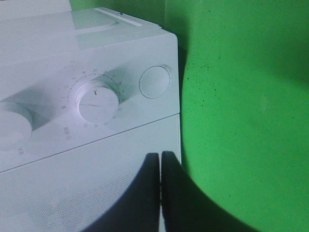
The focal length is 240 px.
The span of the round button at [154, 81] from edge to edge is 35 mm.
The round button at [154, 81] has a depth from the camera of 245 mm.
